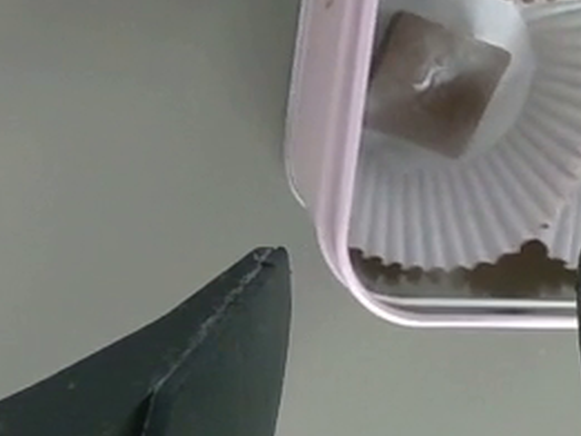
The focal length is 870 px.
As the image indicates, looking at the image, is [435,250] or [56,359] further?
[56,359]

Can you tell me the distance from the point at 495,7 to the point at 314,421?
0.122m

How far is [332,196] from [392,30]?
45mm

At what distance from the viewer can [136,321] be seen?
22.2 centimetres

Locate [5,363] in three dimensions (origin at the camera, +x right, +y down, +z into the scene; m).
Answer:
(-0.066, 0.034, 0.221)

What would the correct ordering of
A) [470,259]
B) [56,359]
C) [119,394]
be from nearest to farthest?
[119,394] < [470,259] < [56,359]

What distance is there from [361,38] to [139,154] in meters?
0.074

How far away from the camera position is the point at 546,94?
0.622 ft

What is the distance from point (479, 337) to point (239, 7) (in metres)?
0.111

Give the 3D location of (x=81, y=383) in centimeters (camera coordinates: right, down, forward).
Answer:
(-2.1, 1.7, 9.4)

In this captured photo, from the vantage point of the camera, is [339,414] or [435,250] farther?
[339,414]

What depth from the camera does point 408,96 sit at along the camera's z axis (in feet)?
0.628

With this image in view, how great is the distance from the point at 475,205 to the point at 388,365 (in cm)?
5.9

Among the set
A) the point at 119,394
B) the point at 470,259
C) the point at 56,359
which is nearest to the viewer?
the point at 119,394

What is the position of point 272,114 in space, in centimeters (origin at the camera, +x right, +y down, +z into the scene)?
(-0.4, -2.5, 20.9)

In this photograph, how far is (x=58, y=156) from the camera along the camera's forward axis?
205mm

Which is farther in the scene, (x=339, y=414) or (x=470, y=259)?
(x=339, y=414)

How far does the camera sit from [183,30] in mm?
199

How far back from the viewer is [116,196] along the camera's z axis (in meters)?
0.211

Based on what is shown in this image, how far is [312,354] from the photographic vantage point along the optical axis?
233 mm

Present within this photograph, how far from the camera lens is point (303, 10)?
7.79 inches

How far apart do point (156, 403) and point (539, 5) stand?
127mm

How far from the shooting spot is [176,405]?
91mm
